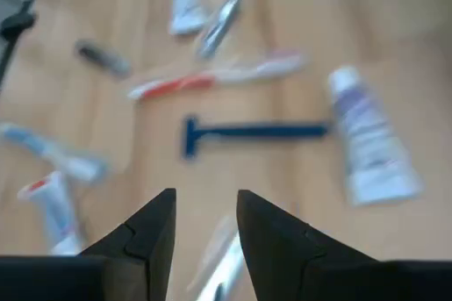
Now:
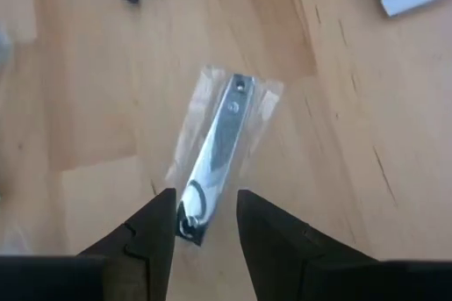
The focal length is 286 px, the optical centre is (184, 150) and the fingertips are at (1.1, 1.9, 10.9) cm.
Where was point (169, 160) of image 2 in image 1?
[198, 262]
